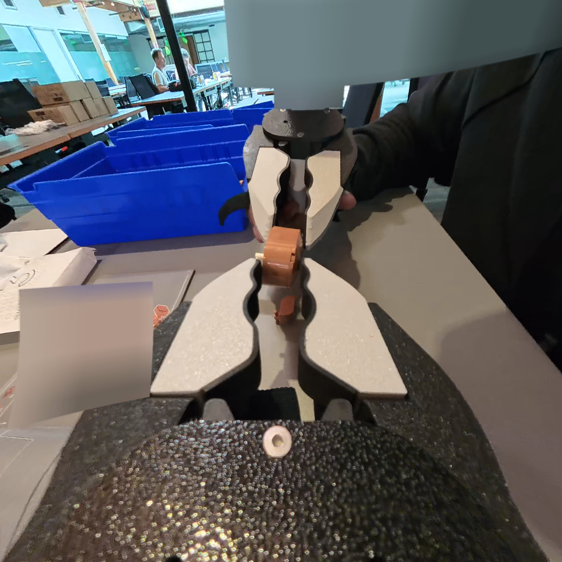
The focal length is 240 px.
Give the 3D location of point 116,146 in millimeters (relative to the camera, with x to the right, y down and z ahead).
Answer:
(-310, -254, 444)

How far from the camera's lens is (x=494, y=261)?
0.234 meters

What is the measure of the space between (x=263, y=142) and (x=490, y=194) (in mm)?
226

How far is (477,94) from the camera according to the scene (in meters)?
0.242

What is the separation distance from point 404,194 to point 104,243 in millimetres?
489

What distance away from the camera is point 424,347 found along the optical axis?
19.7 cm

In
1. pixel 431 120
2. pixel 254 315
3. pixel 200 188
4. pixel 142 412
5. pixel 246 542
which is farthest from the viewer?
pixel 431 120

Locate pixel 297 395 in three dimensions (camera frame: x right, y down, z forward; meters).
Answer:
(0.012, 0.087, 0.179)

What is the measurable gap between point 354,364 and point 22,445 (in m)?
0.199

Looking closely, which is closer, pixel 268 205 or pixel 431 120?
pixel 268 205

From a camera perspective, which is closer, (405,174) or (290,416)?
(290,416)

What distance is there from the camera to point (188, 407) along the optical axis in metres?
0.059

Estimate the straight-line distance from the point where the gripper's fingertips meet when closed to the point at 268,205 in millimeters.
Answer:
53

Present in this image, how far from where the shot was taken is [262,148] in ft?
0.658

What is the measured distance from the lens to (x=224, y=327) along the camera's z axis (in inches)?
3.22

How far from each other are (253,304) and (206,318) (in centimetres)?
2.3

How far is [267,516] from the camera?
4.0 centimetres

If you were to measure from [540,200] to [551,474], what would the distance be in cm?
18.6

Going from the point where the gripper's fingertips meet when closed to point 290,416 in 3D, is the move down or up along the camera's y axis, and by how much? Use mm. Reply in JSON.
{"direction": "down", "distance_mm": 106}

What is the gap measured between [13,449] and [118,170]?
1.603ft

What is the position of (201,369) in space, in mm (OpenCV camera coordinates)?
(-23, 25, 67)

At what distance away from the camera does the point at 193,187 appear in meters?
0.296

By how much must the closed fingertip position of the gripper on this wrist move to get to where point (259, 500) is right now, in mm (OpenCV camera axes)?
(-3, 49, -102)

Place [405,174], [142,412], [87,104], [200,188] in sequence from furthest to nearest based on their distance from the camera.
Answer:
[87,104]
[405,174]
[200,188]
[142,412]

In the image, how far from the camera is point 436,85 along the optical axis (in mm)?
306

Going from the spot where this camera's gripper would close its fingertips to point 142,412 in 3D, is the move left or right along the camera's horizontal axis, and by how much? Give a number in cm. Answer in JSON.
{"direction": "left", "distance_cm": 3.3}

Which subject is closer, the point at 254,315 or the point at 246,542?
the point at 246,542
